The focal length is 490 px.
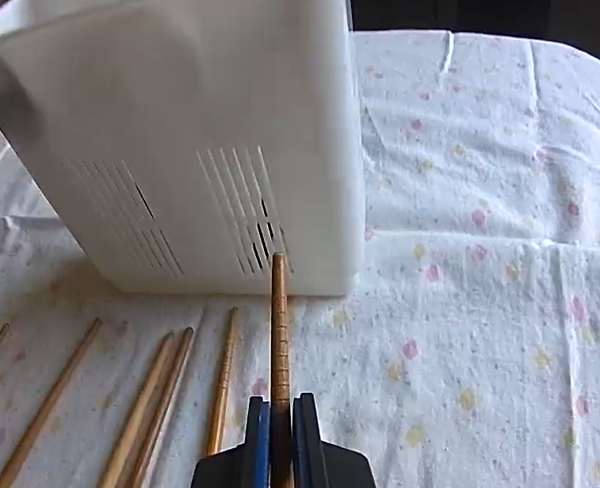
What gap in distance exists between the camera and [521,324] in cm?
20.9

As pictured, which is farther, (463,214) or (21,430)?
(463,214)

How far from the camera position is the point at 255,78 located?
138 mm

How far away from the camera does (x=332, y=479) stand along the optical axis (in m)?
0.082

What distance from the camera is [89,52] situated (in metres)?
0.131

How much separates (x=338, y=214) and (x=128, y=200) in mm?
84

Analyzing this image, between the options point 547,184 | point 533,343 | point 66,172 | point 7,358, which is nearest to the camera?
point 66,172

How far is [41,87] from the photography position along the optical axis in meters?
0.144

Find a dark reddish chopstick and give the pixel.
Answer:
[279, 329]

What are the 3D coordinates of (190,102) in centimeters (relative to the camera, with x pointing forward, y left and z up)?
(14.5, 3.3, 4.4)

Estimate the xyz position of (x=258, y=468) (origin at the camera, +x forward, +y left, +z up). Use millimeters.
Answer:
(85, 7, -42)

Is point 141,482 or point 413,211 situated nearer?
point 141,482

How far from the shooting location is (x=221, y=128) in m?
0.153

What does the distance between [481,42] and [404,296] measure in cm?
28.1

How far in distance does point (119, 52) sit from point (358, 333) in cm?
15.5

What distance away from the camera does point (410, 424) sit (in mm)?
188

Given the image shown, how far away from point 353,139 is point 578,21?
2.774ft

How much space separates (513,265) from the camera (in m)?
0.227
